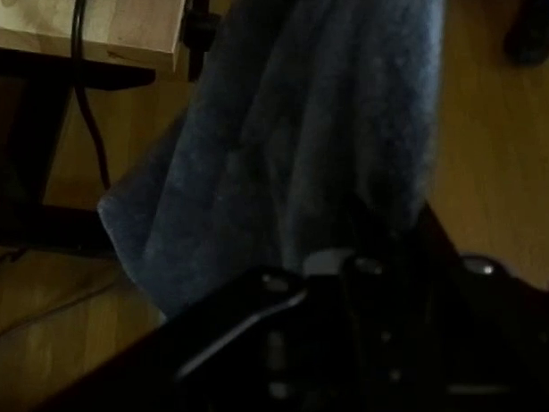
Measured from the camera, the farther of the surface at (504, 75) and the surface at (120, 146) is the surface at (504, 75).
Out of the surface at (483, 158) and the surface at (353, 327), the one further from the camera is the surface at (483, 158).
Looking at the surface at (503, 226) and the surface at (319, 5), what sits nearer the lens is the surface at (319, 5).
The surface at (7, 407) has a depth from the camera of 1.08 metres.
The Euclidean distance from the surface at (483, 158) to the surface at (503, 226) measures 0.17 metres.
